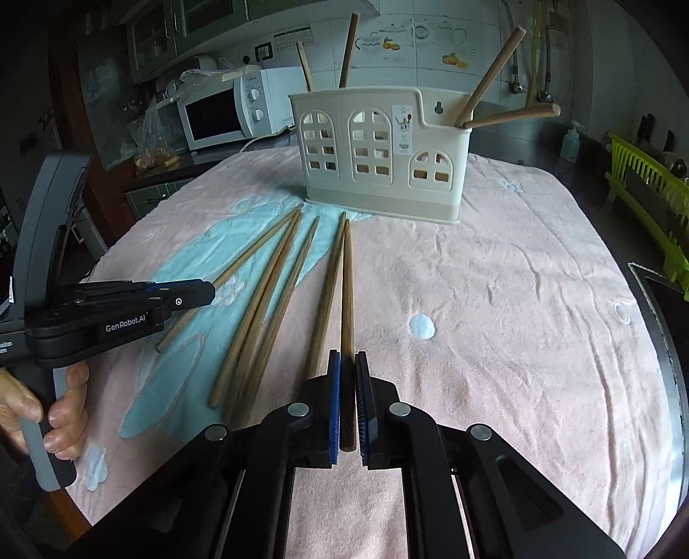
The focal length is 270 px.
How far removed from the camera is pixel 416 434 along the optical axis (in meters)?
0.066

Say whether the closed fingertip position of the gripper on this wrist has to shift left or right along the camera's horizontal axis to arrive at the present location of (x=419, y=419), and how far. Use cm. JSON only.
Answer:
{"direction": "right", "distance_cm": 2.2}

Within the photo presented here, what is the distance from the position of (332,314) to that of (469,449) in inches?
5.70

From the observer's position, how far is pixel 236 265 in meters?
0.246

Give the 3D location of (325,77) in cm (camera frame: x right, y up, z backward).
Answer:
(-7.2, 88.0, -81.5)

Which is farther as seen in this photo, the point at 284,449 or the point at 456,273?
the point at 456,273

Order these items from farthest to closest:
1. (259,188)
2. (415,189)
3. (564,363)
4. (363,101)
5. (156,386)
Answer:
(259,188) > (415,189) > (363,101) > (156,386) > (564,363)

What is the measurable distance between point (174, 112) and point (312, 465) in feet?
4.438

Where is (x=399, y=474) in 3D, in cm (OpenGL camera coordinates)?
(3.0, -9.7, -11.5)

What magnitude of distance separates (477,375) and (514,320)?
2.42 inches

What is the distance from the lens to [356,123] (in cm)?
22.3

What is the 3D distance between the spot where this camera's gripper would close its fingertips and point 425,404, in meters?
0.057

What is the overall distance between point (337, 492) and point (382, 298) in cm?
14.1

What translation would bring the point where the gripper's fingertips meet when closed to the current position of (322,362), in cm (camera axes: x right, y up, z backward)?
(-1.5, -0.9, -4.0)

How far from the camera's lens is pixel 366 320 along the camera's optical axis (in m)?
0.189

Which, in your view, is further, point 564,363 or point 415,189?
point 415,189

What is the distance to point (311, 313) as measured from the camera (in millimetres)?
199

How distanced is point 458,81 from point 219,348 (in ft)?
3.642

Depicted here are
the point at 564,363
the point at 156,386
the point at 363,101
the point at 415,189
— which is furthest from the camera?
the point at 415,189

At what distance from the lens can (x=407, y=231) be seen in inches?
10.10

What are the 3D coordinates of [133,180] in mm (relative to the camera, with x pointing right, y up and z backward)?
(-932, 500, -822)

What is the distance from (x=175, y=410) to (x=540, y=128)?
49.45 inches

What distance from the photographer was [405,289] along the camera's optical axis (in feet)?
0.676

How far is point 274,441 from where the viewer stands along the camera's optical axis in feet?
0.209

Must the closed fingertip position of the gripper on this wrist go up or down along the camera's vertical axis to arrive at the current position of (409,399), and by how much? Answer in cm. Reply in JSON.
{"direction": "down", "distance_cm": 2.7}

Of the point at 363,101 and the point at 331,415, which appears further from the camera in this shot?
the point at 363,101

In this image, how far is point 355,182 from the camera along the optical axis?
10.78 inches
